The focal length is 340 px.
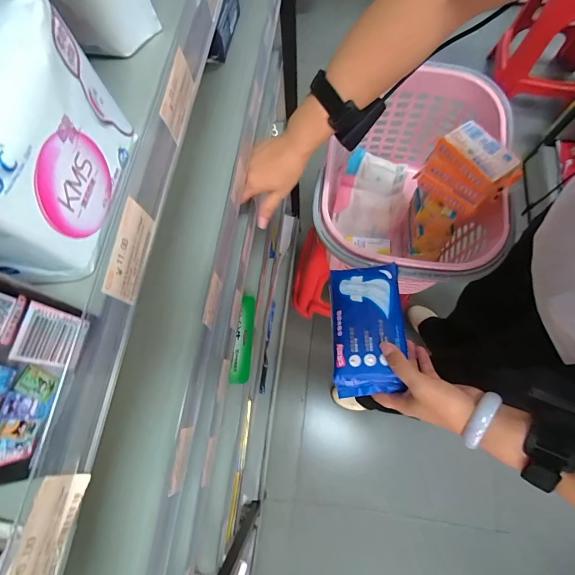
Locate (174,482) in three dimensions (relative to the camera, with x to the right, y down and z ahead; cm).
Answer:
(-10.2, 17.6, 30.8)

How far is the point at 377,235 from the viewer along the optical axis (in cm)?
71.8

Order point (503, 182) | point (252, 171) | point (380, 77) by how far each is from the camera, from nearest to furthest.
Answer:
1. point (380, 77)
2. point (252, 171)
3. point (503, 182)

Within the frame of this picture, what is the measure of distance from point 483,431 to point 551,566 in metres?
1.074

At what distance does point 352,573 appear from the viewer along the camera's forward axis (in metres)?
1.035

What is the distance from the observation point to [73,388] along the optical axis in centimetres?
16.3

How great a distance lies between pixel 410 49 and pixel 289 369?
921mm

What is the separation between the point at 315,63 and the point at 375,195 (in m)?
1.608

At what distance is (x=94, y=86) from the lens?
0.172 metres

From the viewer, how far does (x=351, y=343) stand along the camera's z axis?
15.56 inches

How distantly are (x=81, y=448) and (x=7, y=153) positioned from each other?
139mm

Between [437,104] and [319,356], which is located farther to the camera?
[319,356]

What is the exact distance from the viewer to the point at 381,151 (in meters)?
0.789

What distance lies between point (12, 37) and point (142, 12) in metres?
0.128

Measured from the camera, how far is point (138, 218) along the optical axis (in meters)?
0.198

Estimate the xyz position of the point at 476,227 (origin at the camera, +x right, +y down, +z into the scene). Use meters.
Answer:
(0.344, -0.109, 0.619)

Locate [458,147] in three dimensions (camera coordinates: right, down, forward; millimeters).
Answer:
(257, -209, 512)

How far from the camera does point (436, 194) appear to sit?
0.578 meters

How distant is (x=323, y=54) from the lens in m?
1.896

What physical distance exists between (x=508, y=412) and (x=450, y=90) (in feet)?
1.955

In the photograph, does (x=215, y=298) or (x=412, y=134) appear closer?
(x=215, y=298)

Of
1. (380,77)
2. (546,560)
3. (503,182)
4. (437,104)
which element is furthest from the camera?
(546,560)

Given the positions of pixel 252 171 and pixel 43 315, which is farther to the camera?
pixel 252 171
